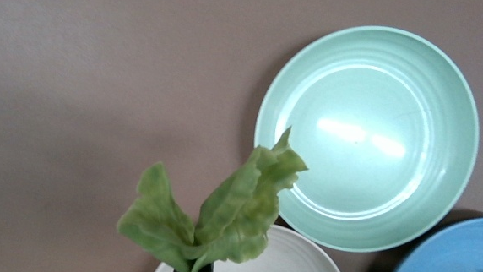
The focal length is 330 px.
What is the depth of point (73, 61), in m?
0.296
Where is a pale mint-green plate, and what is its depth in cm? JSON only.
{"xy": [377, 105], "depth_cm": 29.6}
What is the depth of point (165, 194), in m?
0.147
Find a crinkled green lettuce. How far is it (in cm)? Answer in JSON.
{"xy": [238, 214], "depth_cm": 14.0}
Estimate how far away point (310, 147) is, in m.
0.301
